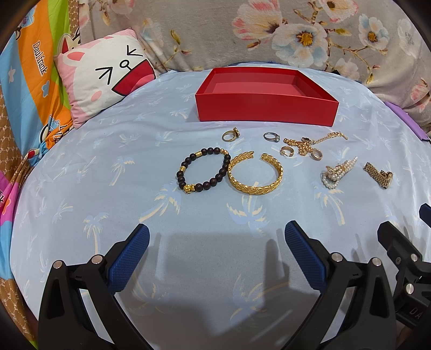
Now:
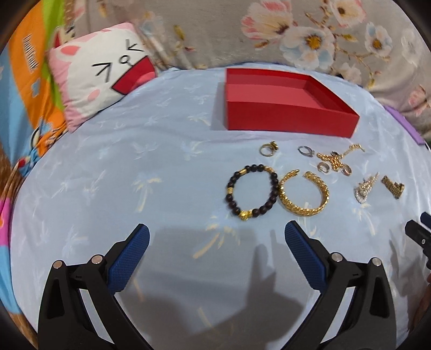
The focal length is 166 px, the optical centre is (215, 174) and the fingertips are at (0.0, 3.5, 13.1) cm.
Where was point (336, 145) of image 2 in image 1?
[311, 132]
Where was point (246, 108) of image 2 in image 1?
[213, 99]
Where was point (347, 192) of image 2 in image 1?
[313, 175]
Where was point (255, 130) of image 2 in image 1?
[225, 120]
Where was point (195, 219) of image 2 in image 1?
[148, 191]
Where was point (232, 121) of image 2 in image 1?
[202, 112]
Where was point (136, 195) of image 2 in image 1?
[113, 174]
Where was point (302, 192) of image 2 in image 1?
[254, 173]
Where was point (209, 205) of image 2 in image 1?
[163, 180]
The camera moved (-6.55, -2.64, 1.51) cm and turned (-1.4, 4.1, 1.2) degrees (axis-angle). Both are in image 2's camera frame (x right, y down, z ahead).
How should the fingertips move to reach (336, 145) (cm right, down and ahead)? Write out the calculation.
In image 1: (311, 132)
Lens distortion: too large to triangulate
Estimated depth ≈ 21.6 cm
Right of the camera ≈ 19.8 cm
Down from the camera ≈ -4.8 cm
Offset = (right, down, depth) − fingertips = (19.8, -4.8, 21.6) − (0.0, 3.5, 13.1) = (19.8, -8.3, 8.5) cm
Is that point where the fingertips would close? no
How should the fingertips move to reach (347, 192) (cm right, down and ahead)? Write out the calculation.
In image 1: (313, 175)
Lens distortion: too large to triangulate
Estimated depth ≈ 15.6 cm
Right of the camera ≈ 16.3 cm
Down from the camera ≈ 2.1 cm
Offset = (right, down, depth) − fingertips = (16.3, 2.1, 15.6) − (0.0, 3.5, 13.1) = (16.3, -1.4, 2.5) cm
Is that point where the fingertips would close? no
